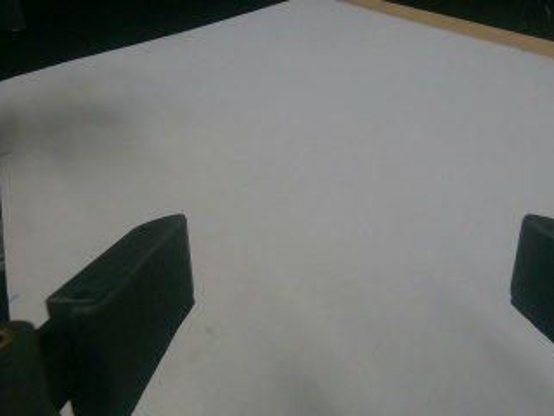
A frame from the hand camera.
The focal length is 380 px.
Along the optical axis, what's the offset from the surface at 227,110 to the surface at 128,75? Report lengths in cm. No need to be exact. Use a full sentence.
The distance from the camera to the surface at 128,75 exceeds that to the surface at 227,110 by 10 centimeters.
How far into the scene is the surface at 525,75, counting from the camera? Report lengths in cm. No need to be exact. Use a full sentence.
The distance between the lens and the surface at 525,75 is 35 centimeters.
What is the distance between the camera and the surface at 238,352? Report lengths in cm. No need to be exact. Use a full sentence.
From where the picture was taken, the surface at 238,352 is about 18 centimeters away.
